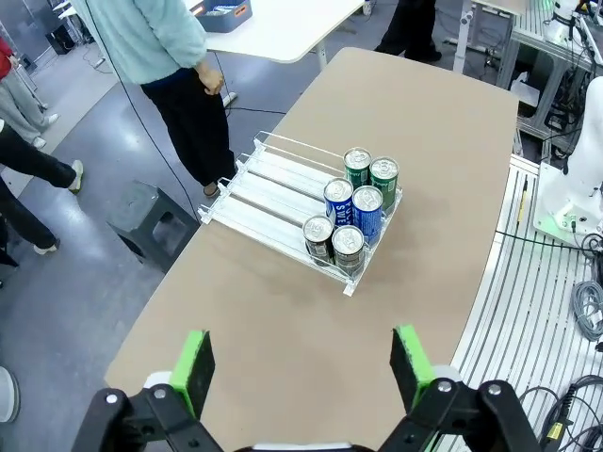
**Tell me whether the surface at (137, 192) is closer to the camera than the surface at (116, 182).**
Yes.

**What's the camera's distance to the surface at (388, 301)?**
Roughly 0.61 metres.

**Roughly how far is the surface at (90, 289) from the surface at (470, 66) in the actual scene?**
They're about 3.13 metres apart.

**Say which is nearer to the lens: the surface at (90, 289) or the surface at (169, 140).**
The surface at (90, 289) is closer.

